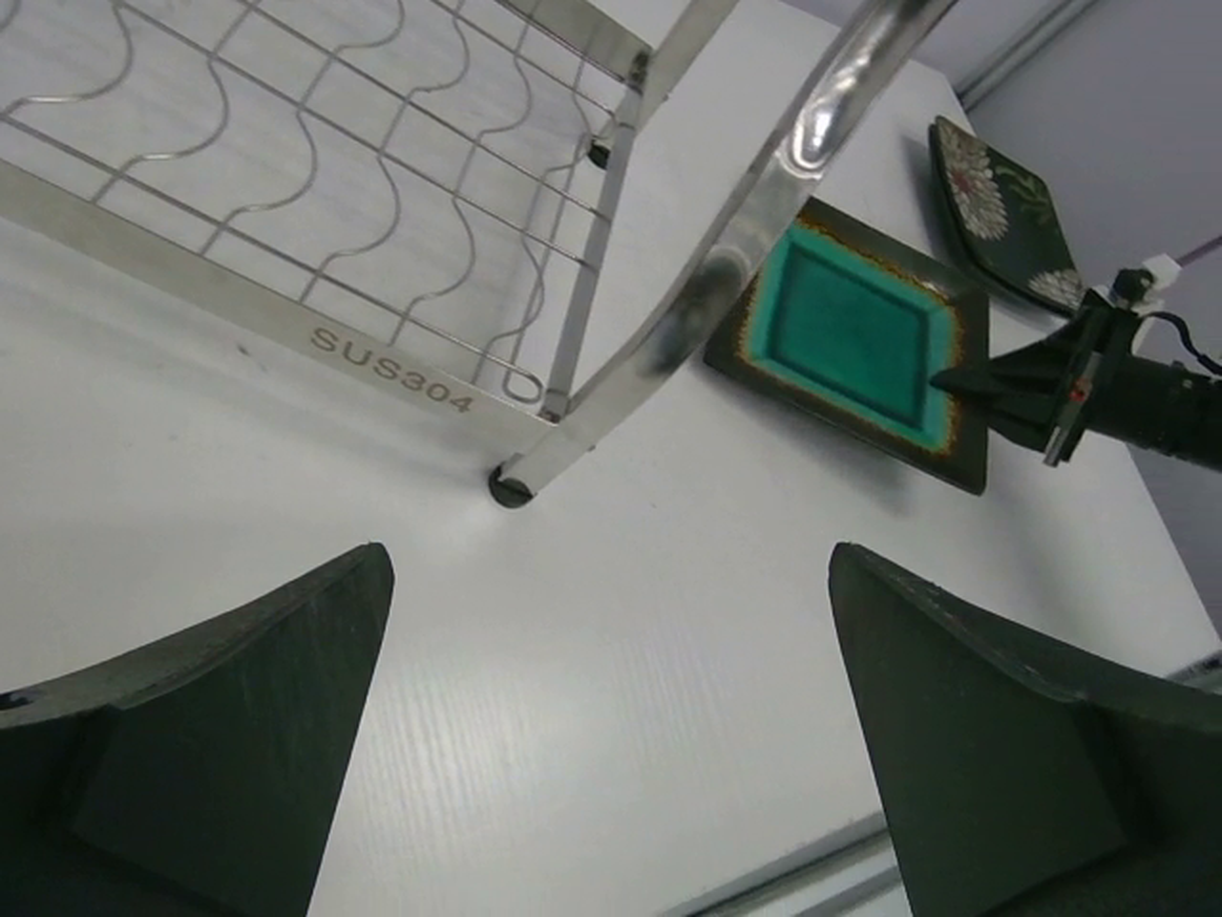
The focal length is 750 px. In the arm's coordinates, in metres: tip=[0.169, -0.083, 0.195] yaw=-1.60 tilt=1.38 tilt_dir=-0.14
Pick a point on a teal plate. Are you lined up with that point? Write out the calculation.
Teal plate: at (842, 329)
Spot straight below the gripper: (374, 701)
Error right in the image ≈ 0.281 m
Error up in the image ≈ 0.273 m
Image right, in the arm's axes = (cos(yaw), sin(yaw)) = (cos(-1.60), sin(-1.60)) = (-0.029, -1.000)
Image up, in the arm's axes = (-sin(yaw), cos(yaw)) = (1.000, -0.029)
Move = error right × image right + error up × image up = 0.281 × (-0.029, -1.000) + 0.273 × (1.000, -0.029) = (0.265, -0.289) m
Target = tip + move = (0.169, -0.083) + (0.265, -0.289) = (0.434, -0.372) m
Length of the move = √(0.265² + (-0.289)²) = 0.392 m
Lined up (within 0.02 m)? 0.392 ≥ 0.02, so no
